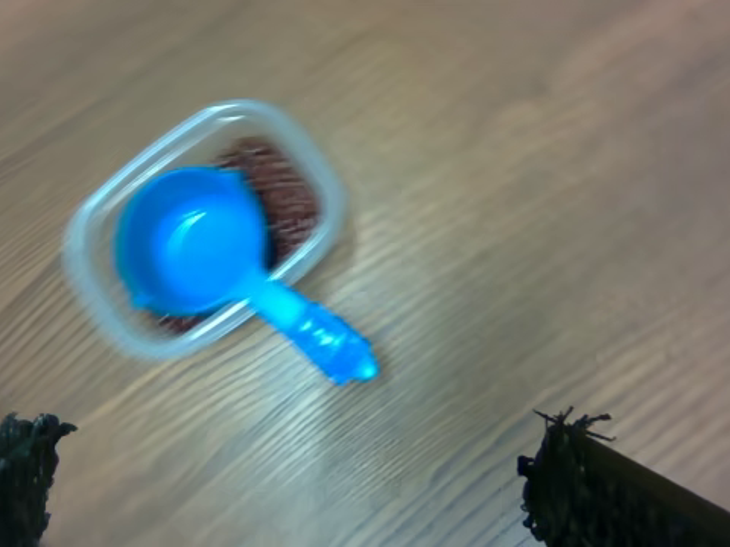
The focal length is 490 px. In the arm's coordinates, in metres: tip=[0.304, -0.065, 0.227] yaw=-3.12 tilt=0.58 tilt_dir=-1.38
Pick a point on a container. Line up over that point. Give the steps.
Container: at (234, 120)
Going straight down, the gripper lands at: (336, 383)
Offset right in the picture ≈ -0.063 m
Offset up in the picture ≈ 0.157 m
Picture right, in the arm's axes = (cos(yaw), sin(yaw)) = (cos(-3.12), sin(-3.12)) = (-1.000, -0.022)
Picture up, in the arm's axes = (-sin(yaw), cos(yaw)) = (0.022, -1.000)
Move = offset right * picture right + offset up * picture up = -0.063 * (-1.000, -0.022) + 0.157 * (0.022, -1.000) = (0.066, -0.156) m
Goal = tip + move = (0.304, -0.065) + (0.066, -0.156) = (0.370, -0.221) m
Length of the move = sqrt(0.066^2 + (-0.156)^2) = 0.169 m
Lined up to begin with (within 0.02 m)? 0.169 >= 0.02, so no
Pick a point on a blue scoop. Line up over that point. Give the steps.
Blue scoop: at (190, 233)
Going straight down, the gripper lands at: (336, 383)
Offset right in the picture ≈ -0.098 m
Offset up in the picture ≈ 0.093 m
Picture right, in the arm's axes = (cos(yaw), sin(yaw)) = (cos(-3.12), sin(-3.12)) = (-1.000, -0.022)
Picture up, in the arm's axes = (-sin(yaw), cos(yaw)) = (0.022, -1.000)
Move = offset right * picture right + offset up * picture up = -0.098 * (-1.000, -0.022) + 0.093 * (0.022, -1.000) = (0.100, -0.091) m
Goal = tip + move = (0.304, -0.065) + (0.100, -0.091) = (0.404, -0.156) m
Length of the move = sqrt(0.100^2 + (-0.091)^2) = 0.135 m
Lined up to begin with (within 0.02 m)? 0.135 >= 0.02, so no
